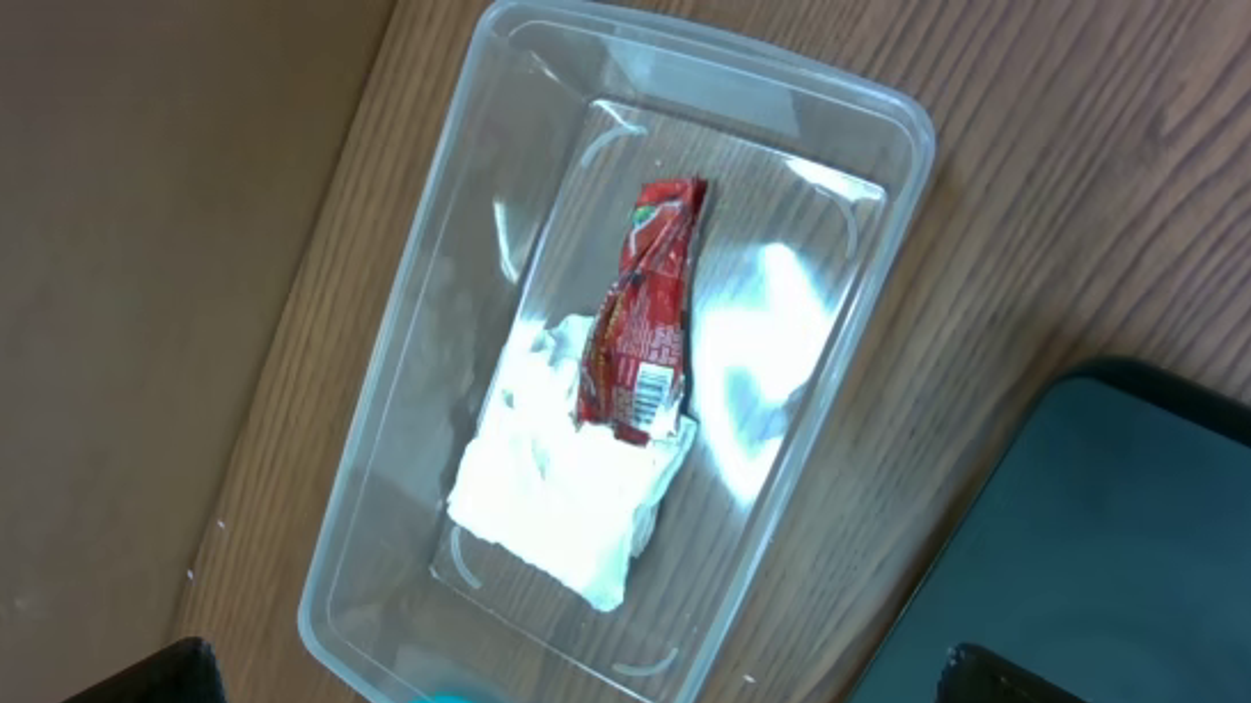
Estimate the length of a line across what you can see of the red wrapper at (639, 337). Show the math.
Actual size ≈ 13.0 cm
Opposite edges: (623, 441), (664, 181)
Size in the image = √((664 - 623)² + (441 - 181)²) = 263 px
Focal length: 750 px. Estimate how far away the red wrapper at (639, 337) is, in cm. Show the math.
Distance from the camera = focal length × actual size / size in the image = 750 × 13.0 / 263 = 37.1 cm
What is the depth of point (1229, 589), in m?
0.302
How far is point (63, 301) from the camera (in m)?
0.352
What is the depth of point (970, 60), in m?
0.322
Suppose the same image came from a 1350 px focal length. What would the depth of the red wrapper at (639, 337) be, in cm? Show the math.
Distance from the camera = focal length × actual size / size in the image = 1350 × 13.0 / 263 = 66.7 cm
